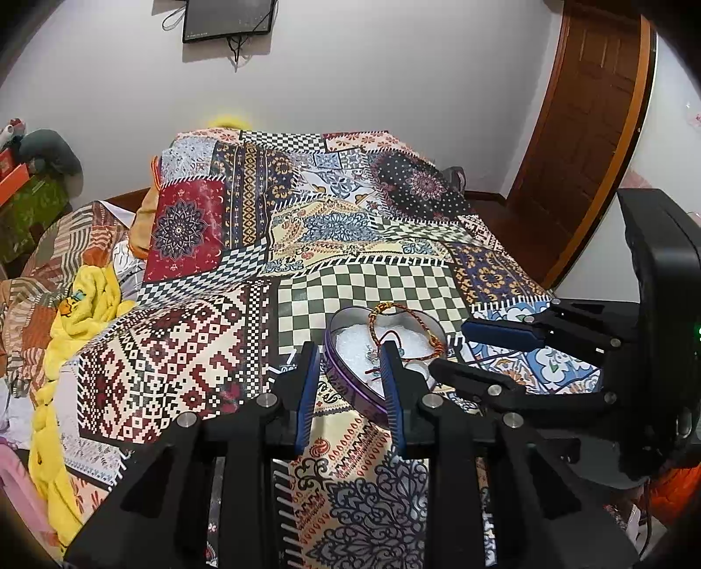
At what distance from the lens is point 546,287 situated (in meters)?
1.094

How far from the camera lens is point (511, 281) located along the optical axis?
1.104 ft

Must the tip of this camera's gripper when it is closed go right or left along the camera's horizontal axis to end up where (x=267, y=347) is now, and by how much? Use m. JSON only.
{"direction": "left", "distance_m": 0.073}

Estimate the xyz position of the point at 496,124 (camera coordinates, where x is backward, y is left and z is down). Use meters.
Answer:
(-1.465, -1.033, -1.124)

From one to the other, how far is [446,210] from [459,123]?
125.9 centimetres

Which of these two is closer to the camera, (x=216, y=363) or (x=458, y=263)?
(x=216, y=363)

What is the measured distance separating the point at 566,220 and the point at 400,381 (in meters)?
1.942

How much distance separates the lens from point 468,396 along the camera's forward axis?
0.411 feet

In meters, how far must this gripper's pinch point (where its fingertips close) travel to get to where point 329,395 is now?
0.092

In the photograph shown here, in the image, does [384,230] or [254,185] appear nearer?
[384,230]

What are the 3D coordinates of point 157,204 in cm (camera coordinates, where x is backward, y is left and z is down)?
(-43.2, 40.0, -16.1)

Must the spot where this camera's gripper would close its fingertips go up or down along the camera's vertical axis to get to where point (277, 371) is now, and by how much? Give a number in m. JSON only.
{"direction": "down", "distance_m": 0.039}

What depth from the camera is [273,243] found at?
1.393ft

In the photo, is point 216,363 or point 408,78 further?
point 408,78

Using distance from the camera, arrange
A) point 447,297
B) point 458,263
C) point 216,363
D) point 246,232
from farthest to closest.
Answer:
point 246,232, point 458,263, point 447,297, point 216,363

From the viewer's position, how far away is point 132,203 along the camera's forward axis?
59.2cm

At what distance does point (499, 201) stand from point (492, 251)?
1966 mm

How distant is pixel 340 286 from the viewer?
26.5 cm

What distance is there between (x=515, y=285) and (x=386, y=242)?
7.73 inches

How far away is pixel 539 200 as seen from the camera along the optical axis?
154.8 centimetres

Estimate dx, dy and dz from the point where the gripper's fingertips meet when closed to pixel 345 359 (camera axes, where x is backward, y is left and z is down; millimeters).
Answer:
(-68, 5, 24)

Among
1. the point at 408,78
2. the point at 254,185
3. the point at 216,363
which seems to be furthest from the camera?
the point at 408,78

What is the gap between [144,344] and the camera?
0.187 metres

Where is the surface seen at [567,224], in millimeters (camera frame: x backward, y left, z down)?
(-1337, -1440, -388)

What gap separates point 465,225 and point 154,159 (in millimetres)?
761

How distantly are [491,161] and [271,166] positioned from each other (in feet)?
6.089

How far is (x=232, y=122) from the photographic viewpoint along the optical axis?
105.9 cm
